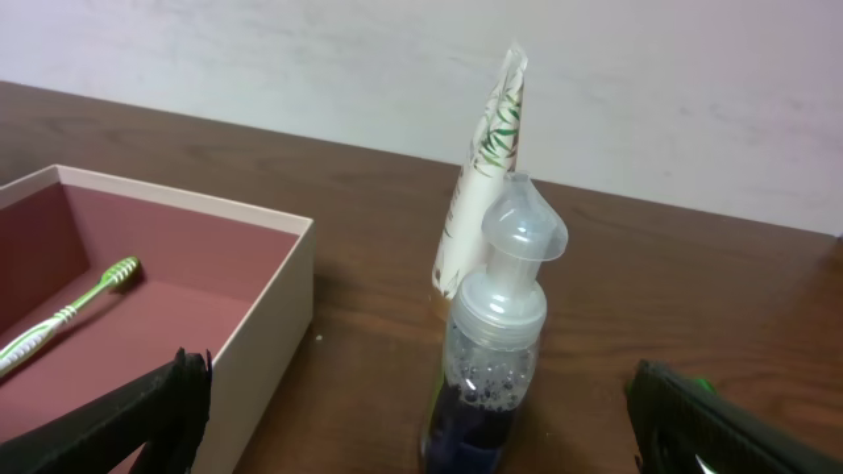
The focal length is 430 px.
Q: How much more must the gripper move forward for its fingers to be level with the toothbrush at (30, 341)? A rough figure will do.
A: Approximately 13 cm.
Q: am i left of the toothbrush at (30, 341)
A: Nope.
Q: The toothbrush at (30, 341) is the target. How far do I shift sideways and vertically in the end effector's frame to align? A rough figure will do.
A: 24 cm left / 9 cm down.
